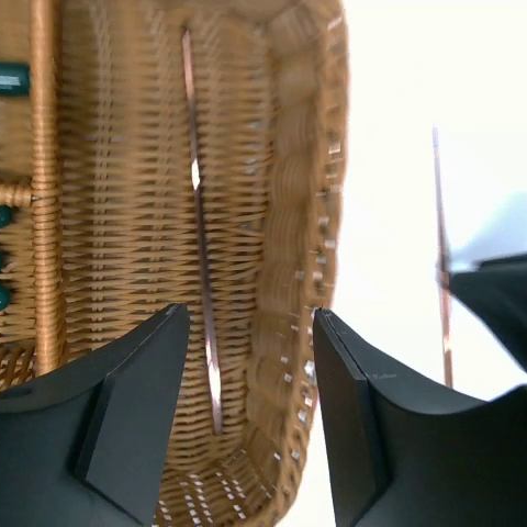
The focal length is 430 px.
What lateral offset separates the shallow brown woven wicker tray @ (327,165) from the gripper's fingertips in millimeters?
Right: 34 millimetres
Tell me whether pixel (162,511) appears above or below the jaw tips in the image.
Below
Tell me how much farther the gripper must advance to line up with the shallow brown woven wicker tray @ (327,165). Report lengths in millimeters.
80 millimetres
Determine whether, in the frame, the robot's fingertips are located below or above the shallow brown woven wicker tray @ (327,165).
Below
